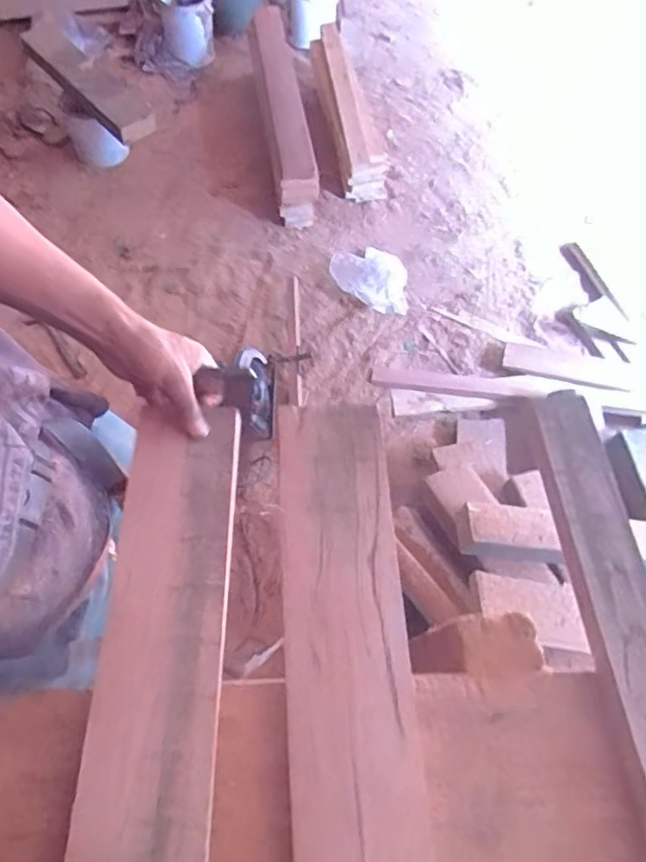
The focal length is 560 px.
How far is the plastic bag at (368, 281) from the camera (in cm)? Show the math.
Opposite edges: (329, 274), (407, 274)
Physical size ≈ 20.7 cm
Apparent size = 407 − 329 = 78 px
Distance = focal length × physical size / apparent size = 560 × 20.7 / 78 = 148.6 cm
